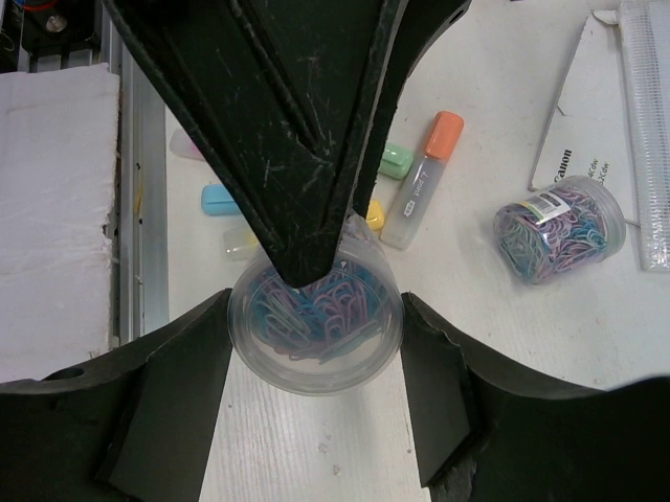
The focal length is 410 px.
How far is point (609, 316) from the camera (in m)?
0.279
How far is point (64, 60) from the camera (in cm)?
38.1
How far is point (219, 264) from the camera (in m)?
0.306
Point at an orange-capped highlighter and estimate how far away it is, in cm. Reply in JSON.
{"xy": [408, 209], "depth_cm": 29.7}
